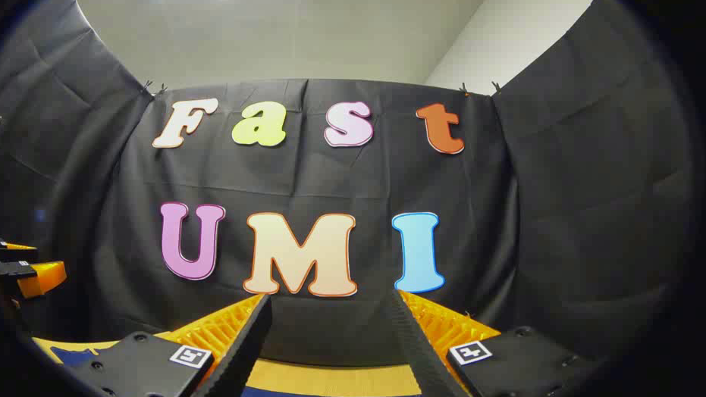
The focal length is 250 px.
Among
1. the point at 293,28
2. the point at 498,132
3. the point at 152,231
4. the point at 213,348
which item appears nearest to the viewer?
the point at 213,348

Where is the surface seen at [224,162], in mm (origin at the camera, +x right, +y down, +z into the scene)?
(-433, -135, 730)

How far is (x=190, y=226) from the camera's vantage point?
65.2 centimetres

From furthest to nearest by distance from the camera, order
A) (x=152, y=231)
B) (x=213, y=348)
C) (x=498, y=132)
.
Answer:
(x=498, y=132)
(x=152, y=231)
(x=213, y=348)

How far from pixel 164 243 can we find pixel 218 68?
180.4cm

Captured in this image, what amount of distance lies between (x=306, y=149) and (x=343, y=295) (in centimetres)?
54.4

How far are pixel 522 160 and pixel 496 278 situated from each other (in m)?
0.528

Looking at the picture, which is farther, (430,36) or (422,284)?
(430,36)

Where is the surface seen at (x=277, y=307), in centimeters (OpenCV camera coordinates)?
(-22.1, 38.4, 65.0)

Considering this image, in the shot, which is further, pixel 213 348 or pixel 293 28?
pixel 293 28

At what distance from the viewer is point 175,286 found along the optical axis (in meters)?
0.616

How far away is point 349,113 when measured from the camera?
0.850 metres

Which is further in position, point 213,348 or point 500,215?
point 500,215

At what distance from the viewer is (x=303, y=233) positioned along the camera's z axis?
0.705 metres

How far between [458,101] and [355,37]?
107.2 cm

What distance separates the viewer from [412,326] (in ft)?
0.348

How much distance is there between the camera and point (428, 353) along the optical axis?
0.079m

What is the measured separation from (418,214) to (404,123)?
0.394 metres

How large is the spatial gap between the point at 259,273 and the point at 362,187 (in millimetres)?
444

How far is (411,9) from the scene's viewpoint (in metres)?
1.117

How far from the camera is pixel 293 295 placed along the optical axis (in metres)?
0.663

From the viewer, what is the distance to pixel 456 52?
137.6 cm

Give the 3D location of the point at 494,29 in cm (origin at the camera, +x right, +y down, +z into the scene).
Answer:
(91.2, -113.6, 92.0)
